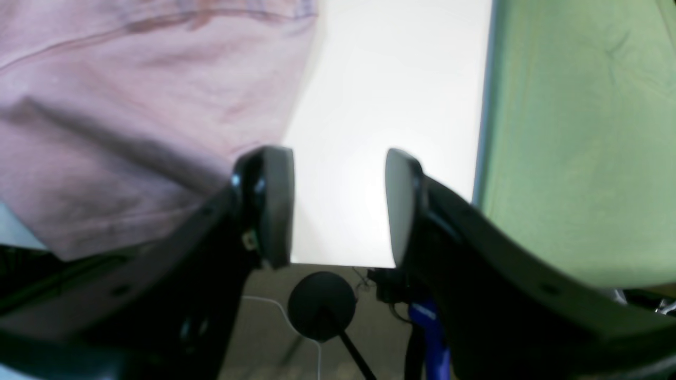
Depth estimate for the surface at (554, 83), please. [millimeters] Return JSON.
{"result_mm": 259}

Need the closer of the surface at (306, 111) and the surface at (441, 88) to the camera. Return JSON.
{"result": "surface at (306, 111)"}

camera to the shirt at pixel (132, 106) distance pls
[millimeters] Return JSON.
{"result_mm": 158}

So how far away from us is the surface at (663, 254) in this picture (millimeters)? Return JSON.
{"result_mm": 316}

